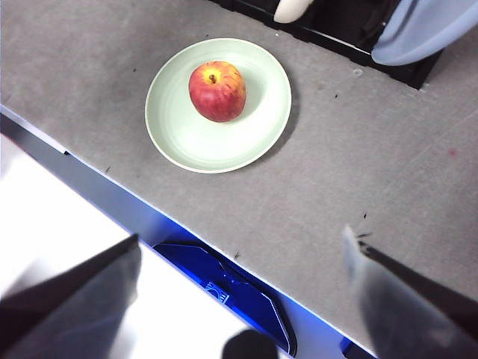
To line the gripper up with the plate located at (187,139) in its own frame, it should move 7.8 centimeters left and 4.5 centimeters down.
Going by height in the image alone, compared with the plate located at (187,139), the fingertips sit lower.
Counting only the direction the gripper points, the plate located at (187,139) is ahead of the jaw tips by 33.5 centimeters.
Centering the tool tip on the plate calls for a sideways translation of 7.8 centimeters left.
